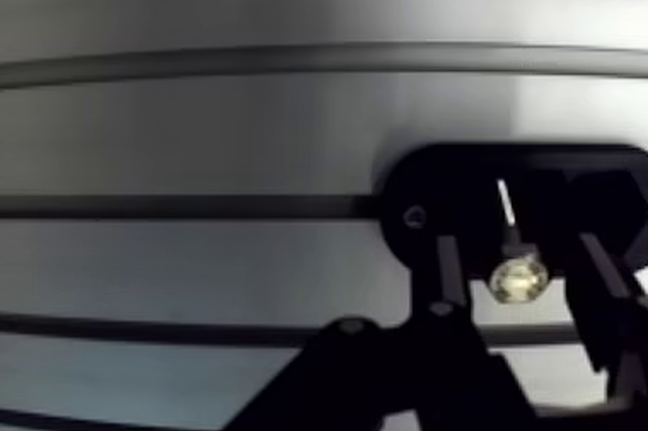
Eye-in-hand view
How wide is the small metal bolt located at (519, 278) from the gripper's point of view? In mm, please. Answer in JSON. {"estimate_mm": 16}
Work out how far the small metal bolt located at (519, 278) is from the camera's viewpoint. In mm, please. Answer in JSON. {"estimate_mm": 174}
